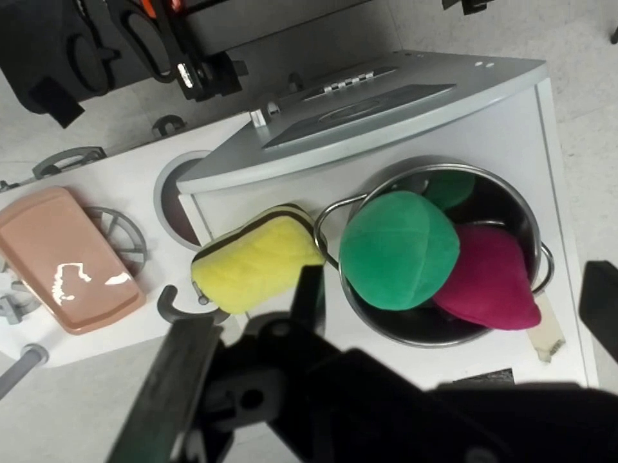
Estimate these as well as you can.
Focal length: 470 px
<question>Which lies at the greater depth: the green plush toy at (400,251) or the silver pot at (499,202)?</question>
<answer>silver pot</answer>
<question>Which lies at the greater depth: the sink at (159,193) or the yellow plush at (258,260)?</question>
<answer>sink</answer>
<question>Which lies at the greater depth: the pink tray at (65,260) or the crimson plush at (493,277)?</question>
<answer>pink tray</answer>
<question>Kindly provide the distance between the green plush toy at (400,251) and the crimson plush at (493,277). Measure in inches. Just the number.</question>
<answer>2.6</answer>
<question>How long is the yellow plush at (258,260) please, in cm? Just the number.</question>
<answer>8.6</answer>
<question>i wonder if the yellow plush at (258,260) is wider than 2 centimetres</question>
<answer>Yep.</answer>
